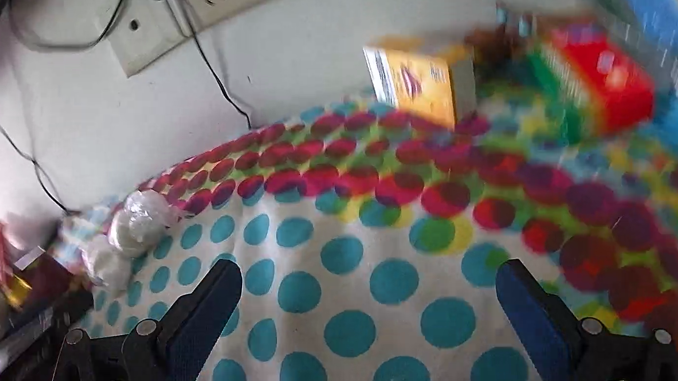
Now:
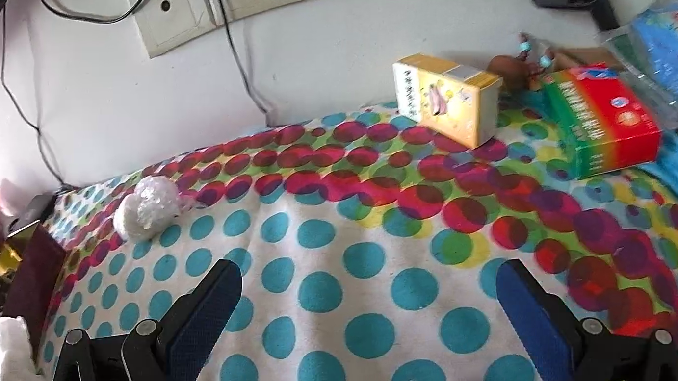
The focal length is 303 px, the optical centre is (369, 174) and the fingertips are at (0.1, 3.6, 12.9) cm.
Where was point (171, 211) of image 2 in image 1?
[160, 222]
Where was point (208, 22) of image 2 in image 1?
[177, 35]
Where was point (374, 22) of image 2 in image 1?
[340, 11]
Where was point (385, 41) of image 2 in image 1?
[355, 28]
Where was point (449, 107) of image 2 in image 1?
[423, 86]
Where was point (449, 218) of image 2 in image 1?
[429, 204]
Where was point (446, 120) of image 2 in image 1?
[422, 100]
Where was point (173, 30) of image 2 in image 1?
[145, 47]
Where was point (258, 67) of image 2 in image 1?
[232, 72]
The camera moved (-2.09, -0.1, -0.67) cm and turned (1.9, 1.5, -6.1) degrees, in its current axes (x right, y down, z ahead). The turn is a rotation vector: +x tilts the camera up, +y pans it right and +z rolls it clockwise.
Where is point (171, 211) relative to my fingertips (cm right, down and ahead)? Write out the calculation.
Same point in image 1: (160, 222)
Lens distortion: too large to triangulate
Depth ≈ 20.0 cm
Right of the camera ≈ -15.5 cm
Down from the camera ≈ 2.9 cm
Offset = (right, down, depth) - fingertips = (-15.5, 2.9, 20.0) - (0.1, 3.6, 12.9) = (-15.6, -0.7, 7.1) cm
Between the fingers? no
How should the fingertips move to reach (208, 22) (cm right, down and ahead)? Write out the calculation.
Same point in image 1: (177, 35)
Lens distortion: too large to triangulate
Depth ≈ 21.7 cm
Right of the camera ≈ -14.3 cm
Down from the camera ≈ -13.5 cm
Offset = (right, down, depth) - fingertips = (-14.3, -13.5, 21.7) - (0.1, 3.6, 12.9) = (-14.4, -17.1, 8.8) cm
Between the fingers? no
